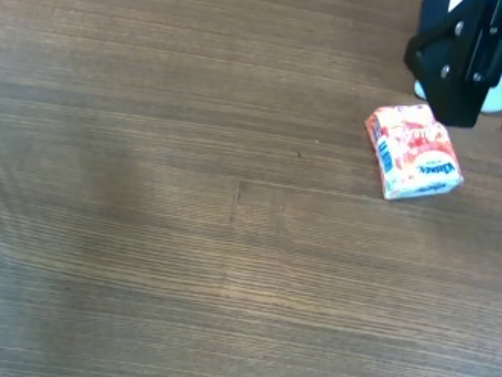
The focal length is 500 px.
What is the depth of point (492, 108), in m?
0.427
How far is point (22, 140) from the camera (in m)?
0.382
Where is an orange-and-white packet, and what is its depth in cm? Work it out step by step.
Position in the image: (420, 170)
Endpoints: (403, 106), (426, 195)
Size in the image = √((426 − 403)² + (195 − 106)²) = 92 px
Real size ≈ 7.3 cm
Distance from the camera = focal length × real size / size in the image = 500 × 7.3 / 92 = 39.7 cm
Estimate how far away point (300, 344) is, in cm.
35.3
